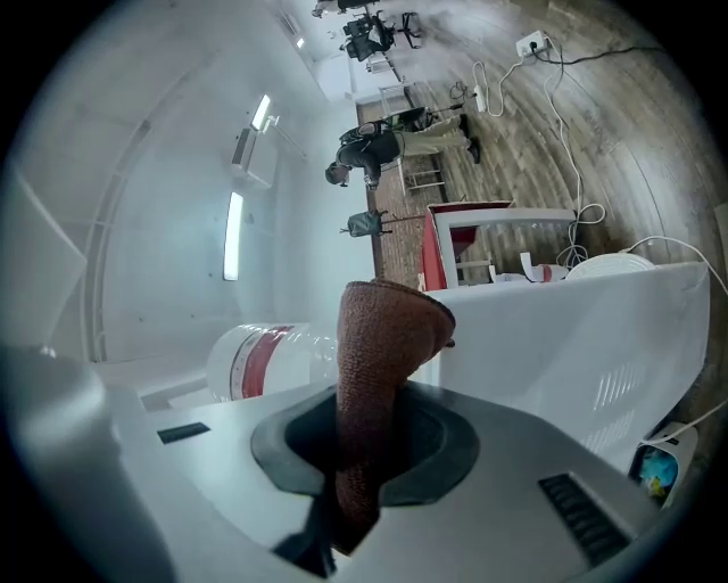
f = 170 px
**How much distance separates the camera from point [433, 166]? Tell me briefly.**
2.49 m from the camera.

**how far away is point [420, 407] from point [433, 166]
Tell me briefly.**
~3.53 m

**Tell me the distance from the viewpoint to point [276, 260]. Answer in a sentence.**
I'd estimate 2.95 m.

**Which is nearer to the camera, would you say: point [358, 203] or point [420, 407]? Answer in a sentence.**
That would be point [420, 407].

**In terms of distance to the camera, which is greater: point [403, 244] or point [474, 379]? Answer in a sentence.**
The more distant is point [403, 244].

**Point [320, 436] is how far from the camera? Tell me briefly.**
Somewhere near 0.07 m.

